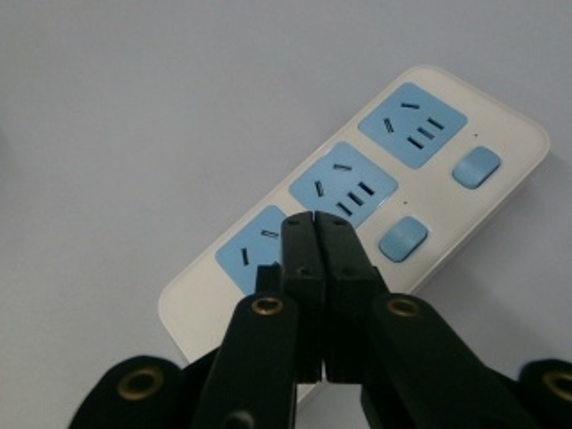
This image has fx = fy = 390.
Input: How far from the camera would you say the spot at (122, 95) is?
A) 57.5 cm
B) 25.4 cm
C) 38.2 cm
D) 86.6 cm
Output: B
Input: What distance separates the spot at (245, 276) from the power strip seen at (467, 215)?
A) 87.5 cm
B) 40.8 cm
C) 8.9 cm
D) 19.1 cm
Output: C
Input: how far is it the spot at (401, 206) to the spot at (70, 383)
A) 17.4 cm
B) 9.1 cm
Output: A
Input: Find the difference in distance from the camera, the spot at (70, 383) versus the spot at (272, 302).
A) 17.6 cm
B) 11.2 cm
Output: B
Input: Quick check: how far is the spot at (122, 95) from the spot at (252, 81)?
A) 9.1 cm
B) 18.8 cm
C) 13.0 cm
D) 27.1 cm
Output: A
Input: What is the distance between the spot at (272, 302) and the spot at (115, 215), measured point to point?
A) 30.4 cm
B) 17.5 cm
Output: B
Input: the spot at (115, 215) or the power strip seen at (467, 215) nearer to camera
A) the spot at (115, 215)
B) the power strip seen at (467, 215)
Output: B
